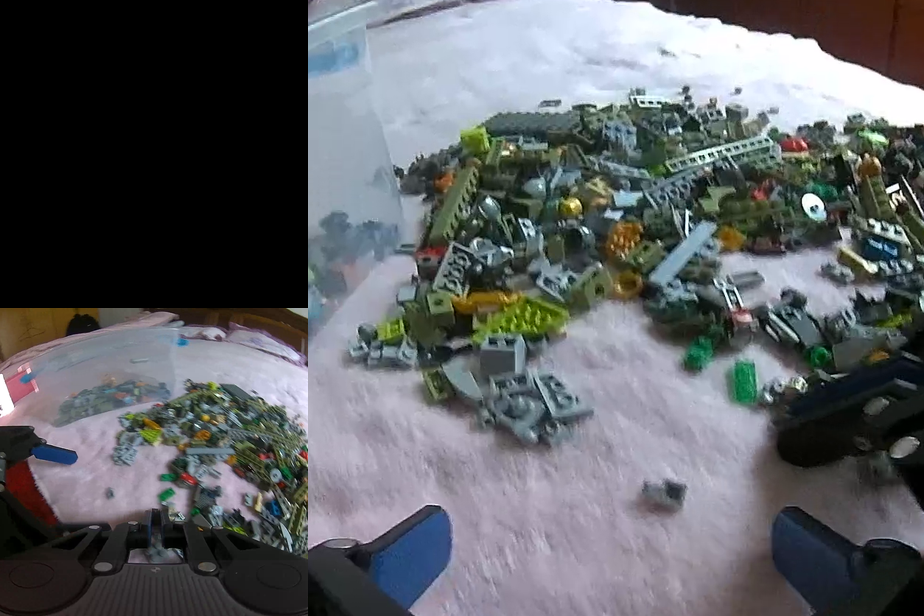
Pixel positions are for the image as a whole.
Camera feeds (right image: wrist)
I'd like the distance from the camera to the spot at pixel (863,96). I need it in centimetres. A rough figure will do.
45 centimetres
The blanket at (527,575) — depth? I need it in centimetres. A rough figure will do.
15 centimetres
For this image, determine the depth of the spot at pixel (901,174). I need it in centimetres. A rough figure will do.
30 centimetres
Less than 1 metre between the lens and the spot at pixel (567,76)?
yes
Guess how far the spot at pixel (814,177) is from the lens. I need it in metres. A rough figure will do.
0.31 metres
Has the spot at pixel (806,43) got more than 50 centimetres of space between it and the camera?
yes
